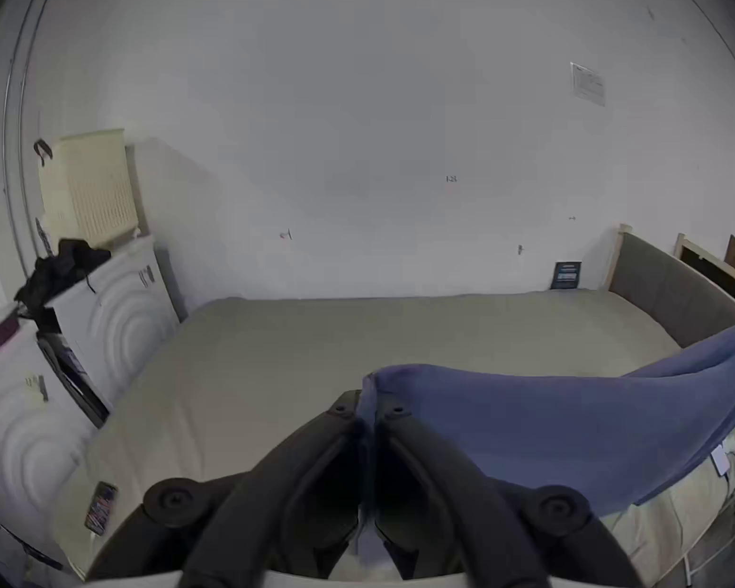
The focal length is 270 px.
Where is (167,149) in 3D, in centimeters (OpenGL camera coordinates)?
(-85.0, 60.0, -82.2)

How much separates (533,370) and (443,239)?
23.54 inches

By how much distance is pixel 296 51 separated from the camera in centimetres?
67.4

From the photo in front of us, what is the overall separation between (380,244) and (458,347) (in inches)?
19.44

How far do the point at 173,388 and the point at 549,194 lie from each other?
1552 millimetres

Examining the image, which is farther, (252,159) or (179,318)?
(179,318)

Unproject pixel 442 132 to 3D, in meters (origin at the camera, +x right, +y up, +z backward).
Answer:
(0.271, 0.579, -0.831)

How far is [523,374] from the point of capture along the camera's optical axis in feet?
2.18

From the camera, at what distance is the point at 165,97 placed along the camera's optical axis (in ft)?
2.31

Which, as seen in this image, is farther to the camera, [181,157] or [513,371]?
[181,157]

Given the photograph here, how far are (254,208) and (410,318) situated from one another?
0.74 meters

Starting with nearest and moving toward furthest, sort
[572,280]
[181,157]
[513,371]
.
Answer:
[513,371]
[181,157]
[572,280]

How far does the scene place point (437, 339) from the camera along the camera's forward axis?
84.6cm

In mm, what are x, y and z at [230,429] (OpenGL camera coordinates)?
(-332, -333, -548)

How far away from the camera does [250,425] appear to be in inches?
22.27

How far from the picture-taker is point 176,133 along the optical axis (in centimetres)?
79.1

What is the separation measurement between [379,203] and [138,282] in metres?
1.01

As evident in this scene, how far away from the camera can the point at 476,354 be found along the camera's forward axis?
30.14 inches

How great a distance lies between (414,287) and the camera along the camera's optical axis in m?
1.13

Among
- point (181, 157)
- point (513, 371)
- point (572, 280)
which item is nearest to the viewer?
point (513, 371)

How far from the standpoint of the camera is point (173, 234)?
101.0 centimetres

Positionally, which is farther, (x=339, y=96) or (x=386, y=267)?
(x=386, y=267)

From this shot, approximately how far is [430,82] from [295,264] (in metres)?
0.88
